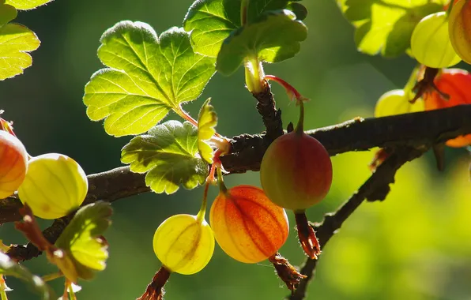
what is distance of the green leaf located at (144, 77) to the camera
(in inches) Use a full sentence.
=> The distance between the camera and the green leaf located at (144, 77) comes out to 8.0 inches.
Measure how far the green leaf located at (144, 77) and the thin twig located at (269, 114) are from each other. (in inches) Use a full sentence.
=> As the crow flies, the green leaf located at (144, 77) to the thin twig located at (269, 114) is 1.2 inches.
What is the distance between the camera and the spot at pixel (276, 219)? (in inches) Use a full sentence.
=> Seen from the camera, the spot at pixel (276, 219) lies at a depth of 7.4 inches.
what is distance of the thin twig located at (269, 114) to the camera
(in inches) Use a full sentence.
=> The z-distance from the camera to the thin twig located at (269, 114) is 7.6 inches.
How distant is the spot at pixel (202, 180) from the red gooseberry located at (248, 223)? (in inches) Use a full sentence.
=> The spot at pixel (202, 180) lies at a distance from the red gooseberry located at (248, 223) of about 0.5 inches.
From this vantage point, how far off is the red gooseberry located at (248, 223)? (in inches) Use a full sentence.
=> The estimated depth of the red gooseberry located at (248, 223) from the camera is 7.4 inches.
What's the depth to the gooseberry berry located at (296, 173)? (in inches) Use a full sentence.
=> The gooseberry berry located at (296, 173) sits 6.8 inches from the camera.
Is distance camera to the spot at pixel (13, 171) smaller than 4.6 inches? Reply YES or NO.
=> NO.
